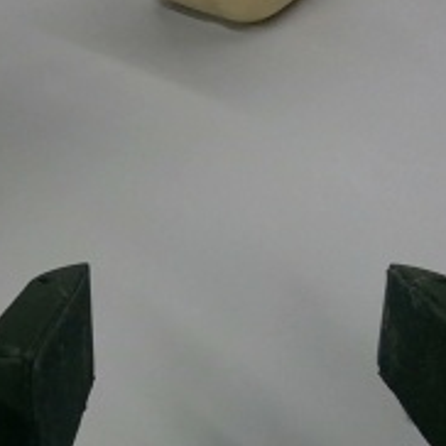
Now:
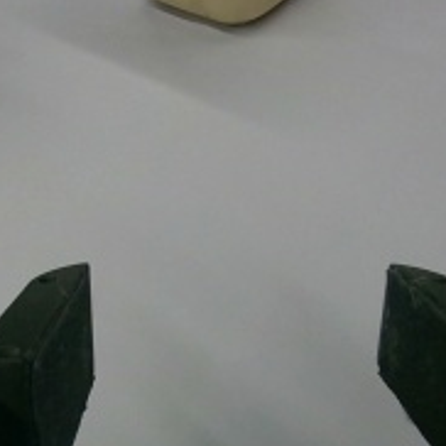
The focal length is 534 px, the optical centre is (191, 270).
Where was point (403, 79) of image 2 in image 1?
[417, 76]
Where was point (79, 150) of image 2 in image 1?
[90, 150]
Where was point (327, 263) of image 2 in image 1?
[339, 262]
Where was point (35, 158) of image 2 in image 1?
[46, 158]
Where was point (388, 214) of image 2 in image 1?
[402, 212]
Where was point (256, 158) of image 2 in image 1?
[267, 156]
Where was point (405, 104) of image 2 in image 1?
[420, 100]
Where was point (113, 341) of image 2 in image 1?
[123, 341]
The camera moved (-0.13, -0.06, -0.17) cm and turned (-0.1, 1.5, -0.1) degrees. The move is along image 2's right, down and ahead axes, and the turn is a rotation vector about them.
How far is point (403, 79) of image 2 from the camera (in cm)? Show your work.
Match in image 1: (417, 76)
Lens distortion: small
Corrected for the turn = (417, 76) rotated by (0.1, -1.5, 0.1) degrees = (401, 77)
Disparity in x = 401 − 403 = -2 px, too small to triangulate
Depth ≈ 23.5 cm
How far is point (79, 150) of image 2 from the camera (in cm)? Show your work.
Match in image 1: (90, 150)
Lens distortion: small
Corrected for the turn = (90, 150) rotated by (0.1, -1.5, 0.1) degrees = (76, 148)
Disparity in x = 76 − 79 = -3 px, too small to triangulate
Depth ≈ 23.3 cm
